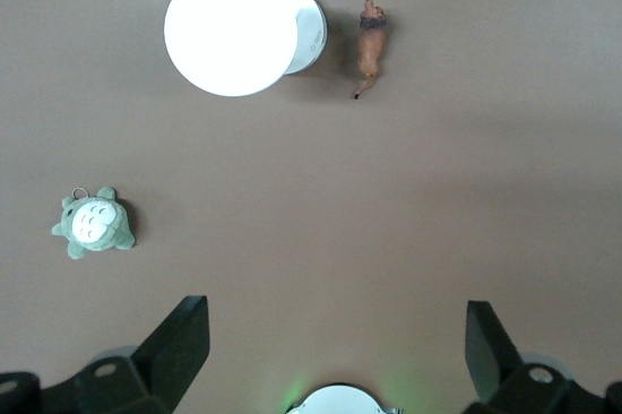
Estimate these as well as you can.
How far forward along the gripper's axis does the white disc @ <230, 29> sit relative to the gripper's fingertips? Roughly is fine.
24 cm
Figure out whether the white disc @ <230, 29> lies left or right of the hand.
Left
